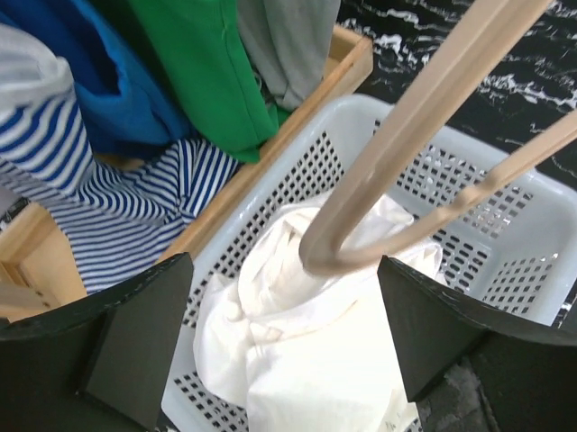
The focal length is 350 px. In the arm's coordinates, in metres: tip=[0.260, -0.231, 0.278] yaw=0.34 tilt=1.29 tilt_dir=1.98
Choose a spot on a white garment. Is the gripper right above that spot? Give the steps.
White garment: at (295, 346)
Going straight down, the gripper lands at: (328, 316)
Gap right in the image ≈ -0.029 m
Gap up in the image ≈ -0.023 m
Image right, in the arm's axes = (cos(yaw), sin(yaw)) = (cos(0.34), sin(0.34)) = (0.943, 0.333)
Image up, in the arm's axes = (-sin(yaw), cos(yaw)) = (-0.333, 0.943)
Move = gap right × image right + gap up × image up = -0.029 × (0.943, 0.333) + (-0.023) × (-0.333, 0.943) = (-0.020, -0.031) m
Goal = tip + move = (0.260, -0.231) + (-0.020, -0.031) = (0.240, -0.262) m
Length of the move = √((-0.020)² + (-0.031)²) = 0.037 m
Lined up (within 0.02 m)? 0.037 ≥ 0.02, so no
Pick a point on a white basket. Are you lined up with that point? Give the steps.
White basket: at (511, 249)
Going straight down, the gripper lands at: (328, 316)
Gap right in the image ≈ 0.176 m
Gap up in the image ≈ 0.071 m
Image right, in the arm's axes = (cos(yaw), sin(yaw)) = (cos(0.34), sin(0.34)) = (0.943, 0.333)
Image up, in the arm's axes = (-sin(yaw), cos(yaw)) = (-0.333, 0.943)
Move = gap right × image right + gap up × image up = 0.176 × (0.943, 0.333) + 0.071 × (-0.333, 0.943) = (0.142, 0.126) m
Goal = tip + move = (0.260, -0.231) + (0.142, 0.126) = (0.402, -0.105) m
Length of the move = √(0.142² + 0.126²) = 0.190 m
Lined up (within 0.02 m)? 0.190 ≥ 0.02, so no
